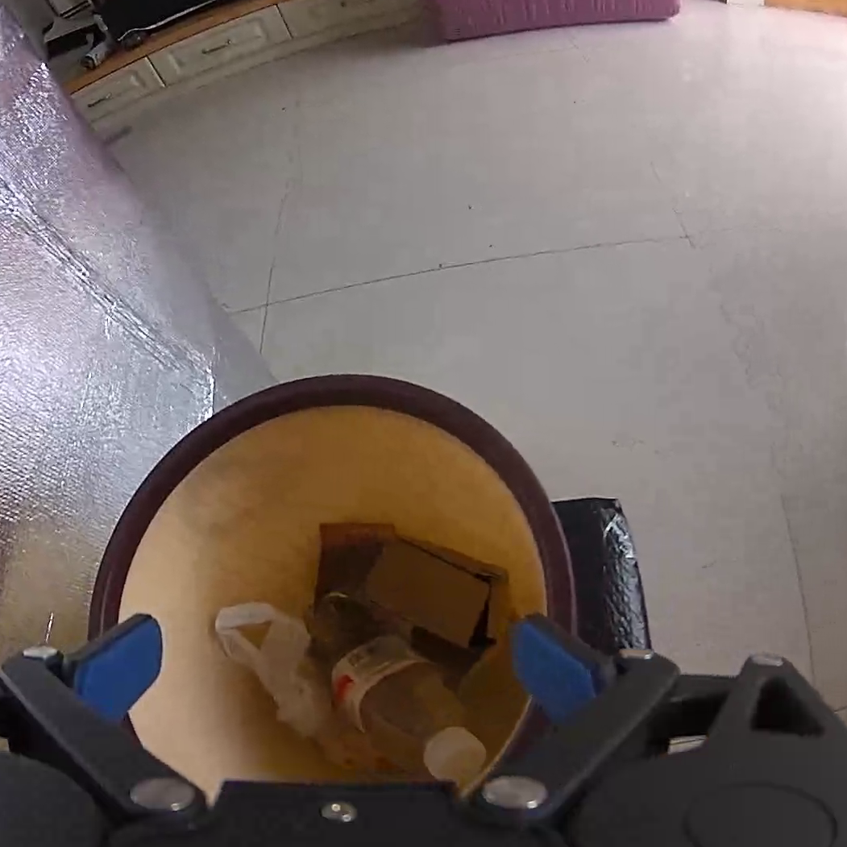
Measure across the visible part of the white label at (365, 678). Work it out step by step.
Actual size ≈ 5.9 cm
Opposite edges: (339, 708), (401, 638)
Size in pixels = √((401 − 339)² + (708 − 638)²) = 94 px
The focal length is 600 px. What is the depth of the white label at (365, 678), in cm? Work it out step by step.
Distance from the camera = focal length × actual size / size in pixels = 600 × 5.9 / 94 = 37.7 cm
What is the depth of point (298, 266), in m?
1.100
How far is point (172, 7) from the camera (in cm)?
145.6
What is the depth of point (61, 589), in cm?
36.4
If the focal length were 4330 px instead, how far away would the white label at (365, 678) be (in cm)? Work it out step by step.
Distance from the camera = focal length × actual size / size in pixels = 4330 × 5.9 / 94 = 271.8 cm
